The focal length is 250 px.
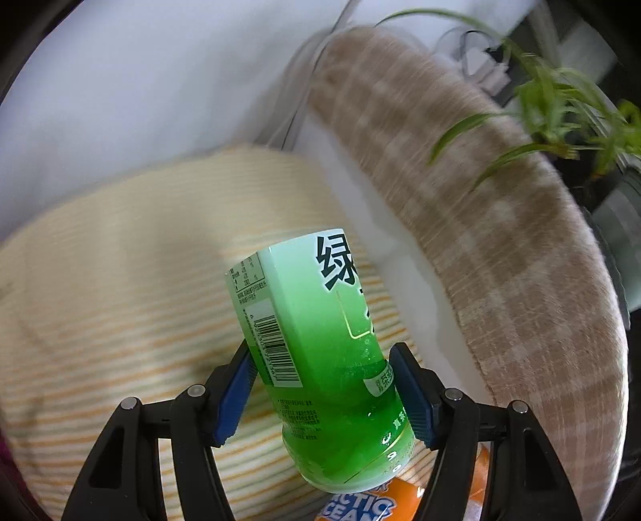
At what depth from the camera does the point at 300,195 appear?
26.8cm

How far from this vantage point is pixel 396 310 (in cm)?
24.8

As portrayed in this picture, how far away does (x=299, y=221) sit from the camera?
9.83 inches

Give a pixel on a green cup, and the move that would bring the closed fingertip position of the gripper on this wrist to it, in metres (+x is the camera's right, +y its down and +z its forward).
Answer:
[321, 341], offset (-0.001, -0.013, -0.041)

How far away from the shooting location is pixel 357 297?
0.316 ft

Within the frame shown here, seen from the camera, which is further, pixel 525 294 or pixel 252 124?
pixel 252 124

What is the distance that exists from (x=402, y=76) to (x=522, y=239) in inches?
6.48

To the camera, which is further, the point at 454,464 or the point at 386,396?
the point at 386,396

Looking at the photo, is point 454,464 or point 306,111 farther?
point 306,111

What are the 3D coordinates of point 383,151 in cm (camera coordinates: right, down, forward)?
(5.6, -11.5, 19.9)

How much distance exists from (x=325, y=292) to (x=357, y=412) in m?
0.050

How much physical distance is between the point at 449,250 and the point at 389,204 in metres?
0.070

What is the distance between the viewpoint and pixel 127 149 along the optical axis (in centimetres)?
20.4

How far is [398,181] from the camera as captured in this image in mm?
197

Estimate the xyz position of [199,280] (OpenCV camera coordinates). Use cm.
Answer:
(-9.8, 0.2, 18.1)

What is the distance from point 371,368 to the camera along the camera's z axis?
0.093 meters

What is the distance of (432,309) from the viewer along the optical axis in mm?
213

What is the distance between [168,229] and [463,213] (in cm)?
24.5
